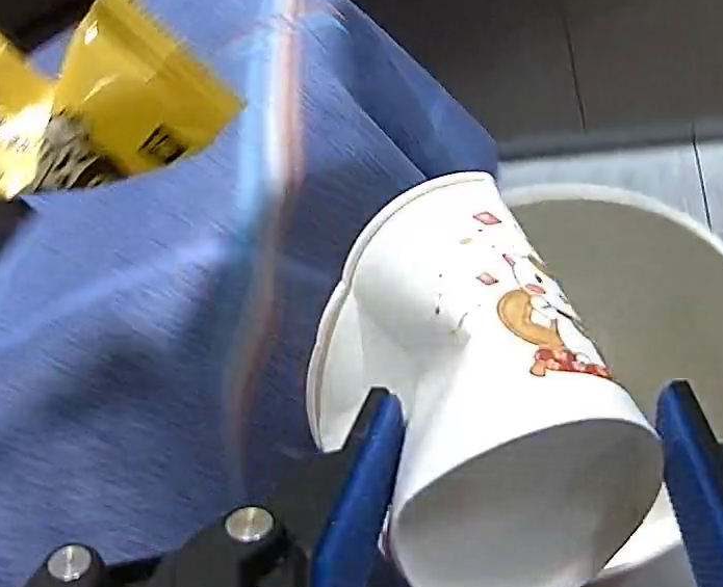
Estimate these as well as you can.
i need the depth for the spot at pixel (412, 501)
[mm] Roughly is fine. Depth: 106 mm.
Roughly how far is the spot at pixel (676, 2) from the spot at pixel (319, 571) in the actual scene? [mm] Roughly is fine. ~874 mm
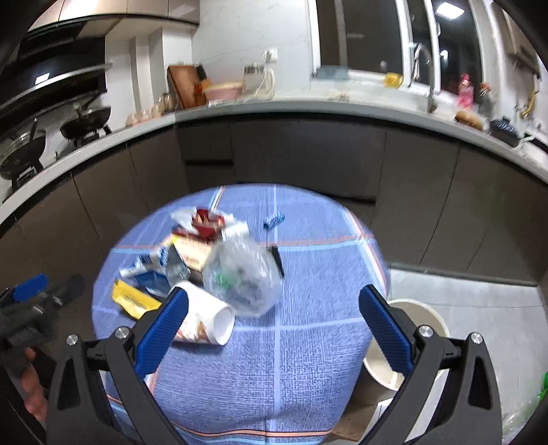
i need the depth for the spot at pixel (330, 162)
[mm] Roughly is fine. Depth: 823 mm.
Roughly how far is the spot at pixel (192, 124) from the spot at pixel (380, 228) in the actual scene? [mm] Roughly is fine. ~1070 mm
